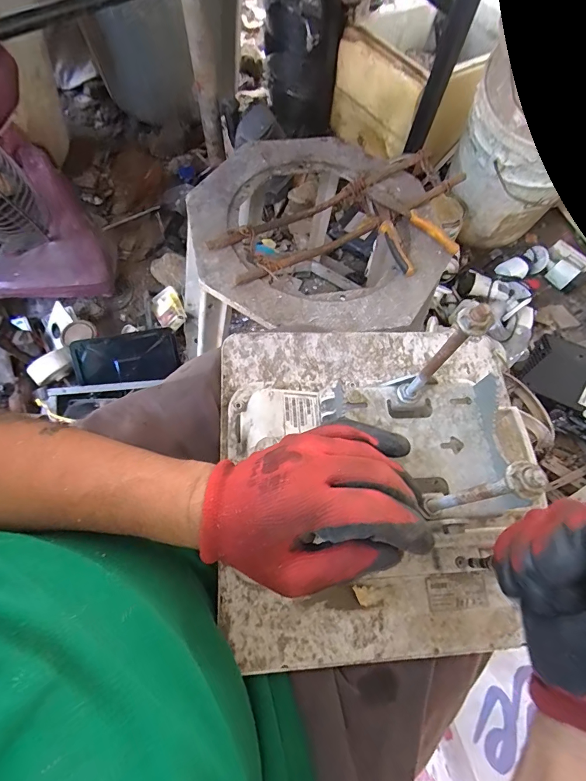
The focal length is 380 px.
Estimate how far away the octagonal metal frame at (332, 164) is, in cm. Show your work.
Opposite edges: (191, 242), (457, 244)
Actual size ≈ 41.8 cm
Size in the image = √((457 - 191)² + (244 - 242)²) = 266 px
Depth = focal length × actual size / size in the image = 380 × 41.8 / 266 = 59.7 cm
